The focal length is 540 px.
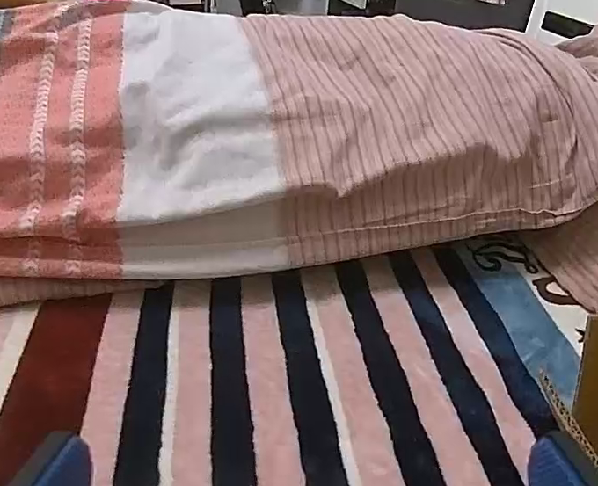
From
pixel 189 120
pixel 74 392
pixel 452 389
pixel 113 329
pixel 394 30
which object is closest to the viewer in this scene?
pixel 74 392

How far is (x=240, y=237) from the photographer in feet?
1.744

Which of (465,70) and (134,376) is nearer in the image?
(134,376)

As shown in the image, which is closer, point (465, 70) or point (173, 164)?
point (173, 164)

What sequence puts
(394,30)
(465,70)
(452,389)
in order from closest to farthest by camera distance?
1. (452,389)
2. (465,70)
3. (394,30)

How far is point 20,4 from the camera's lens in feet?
1.992

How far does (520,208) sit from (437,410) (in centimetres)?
27.1

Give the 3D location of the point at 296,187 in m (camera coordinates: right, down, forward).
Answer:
(-0.002, -0.054, 0.523)

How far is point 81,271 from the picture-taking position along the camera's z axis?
494mm

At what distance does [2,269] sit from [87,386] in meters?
0.156

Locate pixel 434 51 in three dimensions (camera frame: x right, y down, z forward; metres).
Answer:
(0.162, -0.233, 0.607)

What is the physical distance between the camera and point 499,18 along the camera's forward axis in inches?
54.27

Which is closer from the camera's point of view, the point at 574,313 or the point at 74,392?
the point at 74,392

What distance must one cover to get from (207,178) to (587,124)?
41.7 centimetres

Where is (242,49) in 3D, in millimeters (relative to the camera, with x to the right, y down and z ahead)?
(-68, -232, 615)

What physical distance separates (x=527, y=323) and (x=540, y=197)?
0.147 metres

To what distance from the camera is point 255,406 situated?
0.419 metres

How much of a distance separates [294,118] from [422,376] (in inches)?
11.38

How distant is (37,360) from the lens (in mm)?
435

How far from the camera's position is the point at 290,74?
590 mm

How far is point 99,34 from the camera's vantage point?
1.955ft

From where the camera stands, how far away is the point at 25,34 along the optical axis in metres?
0.548

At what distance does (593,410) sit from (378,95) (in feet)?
1.360
